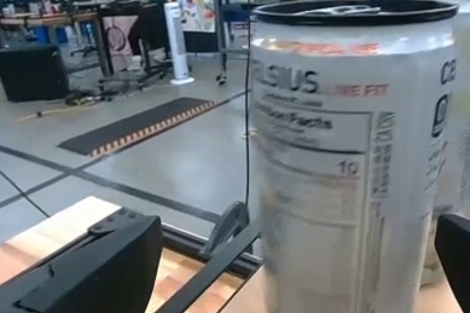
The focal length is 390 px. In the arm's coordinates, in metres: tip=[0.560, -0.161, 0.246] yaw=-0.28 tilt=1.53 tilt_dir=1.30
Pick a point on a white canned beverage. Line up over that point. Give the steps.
White canned beverage: pixel (354, 63)
Going straight down, the gripper lands at: (303, 228)
Gap right in the image: about 0.014 m
Gap up in the image: about -0.001 m
Image right, in the arm's axes = (cos(yaw), sin(yaw)) = (cos(-0.28), sin(-0.28)) = (0.961, -0.276)
Image up, in the arm's axes = (-sin(yaw), cos(yaw)) = (0.276, 0.961)
Move = gap right * image right + gap up * image up = 0.014 * (0.961, -0.276) + (-0.001) * (0.276, 0.961) = (0.013, -0.005) m
New position = tip + move = (0.560, -0.161) + (0.013, -0.005) = (0.573, -0.166) m
Distance to move = sqrt(0.013^2 + (-0.005)^2) = 0.014 m
Lined up already (within 0.02 m)? 0.014 < 0.02, so yes
